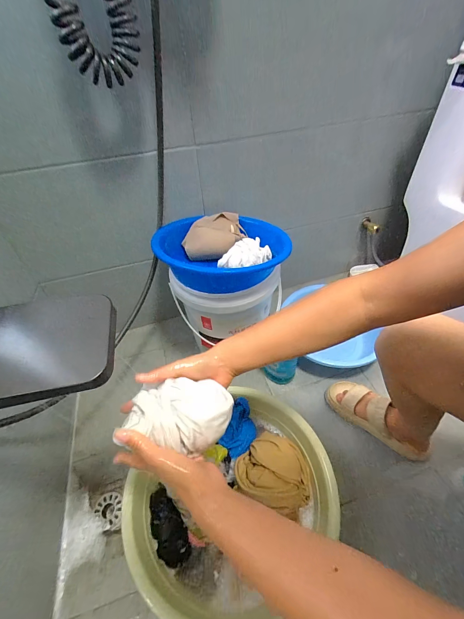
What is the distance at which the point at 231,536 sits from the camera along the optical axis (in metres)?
0.243

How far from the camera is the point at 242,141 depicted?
701 millimetres

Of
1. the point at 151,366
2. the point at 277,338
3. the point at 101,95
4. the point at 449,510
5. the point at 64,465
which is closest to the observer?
the point at 277,338

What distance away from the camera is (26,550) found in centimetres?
51.1

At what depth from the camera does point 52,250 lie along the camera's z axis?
2.404ft

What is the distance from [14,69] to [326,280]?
1.049 m

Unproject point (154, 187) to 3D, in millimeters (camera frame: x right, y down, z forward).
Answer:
(-206, -325, 720)

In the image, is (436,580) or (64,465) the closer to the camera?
(436,580)

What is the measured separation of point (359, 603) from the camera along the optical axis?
0.191 m

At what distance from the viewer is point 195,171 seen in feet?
2.398

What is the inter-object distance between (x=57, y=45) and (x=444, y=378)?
2.531ft

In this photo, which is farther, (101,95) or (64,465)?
(64,465)

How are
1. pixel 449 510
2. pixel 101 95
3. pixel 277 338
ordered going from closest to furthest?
1. pixel 277 338
2. pixel 101 95
3. pixel 449 510

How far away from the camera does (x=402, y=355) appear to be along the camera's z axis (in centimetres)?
40.4

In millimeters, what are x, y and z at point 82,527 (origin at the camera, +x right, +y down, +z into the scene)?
(-338, 491, 610)

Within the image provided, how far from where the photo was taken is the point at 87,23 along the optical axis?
15.79 inches

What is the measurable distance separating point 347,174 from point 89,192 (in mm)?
770

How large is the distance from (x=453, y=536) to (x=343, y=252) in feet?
2.817

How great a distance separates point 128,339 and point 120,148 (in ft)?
1.857

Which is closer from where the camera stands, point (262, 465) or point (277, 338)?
point (277, 338)

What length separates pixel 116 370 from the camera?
2.795 ft

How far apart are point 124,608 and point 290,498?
1.263 feet

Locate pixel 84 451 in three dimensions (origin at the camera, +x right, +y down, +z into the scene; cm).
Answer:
(-40.6, 39.1, 74.2)
